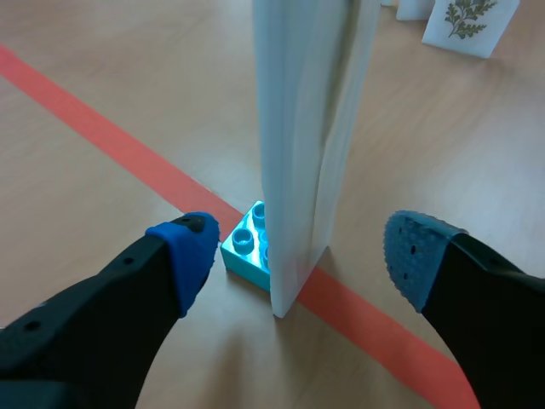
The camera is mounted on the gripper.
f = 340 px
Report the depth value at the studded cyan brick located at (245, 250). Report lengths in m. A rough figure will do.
Roughly 0.14 metres

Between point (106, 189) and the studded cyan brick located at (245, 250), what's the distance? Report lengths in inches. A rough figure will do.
Roughly 4 inches

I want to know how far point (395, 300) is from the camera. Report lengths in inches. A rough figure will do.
Roughly 6 inches

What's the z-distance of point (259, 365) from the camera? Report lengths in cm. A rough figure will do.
Roughly 14 centimetres

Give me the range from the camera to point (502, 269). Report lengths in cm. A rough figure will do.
Roughly 8 centimetres

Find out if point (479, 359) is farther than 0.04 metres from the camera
Yep

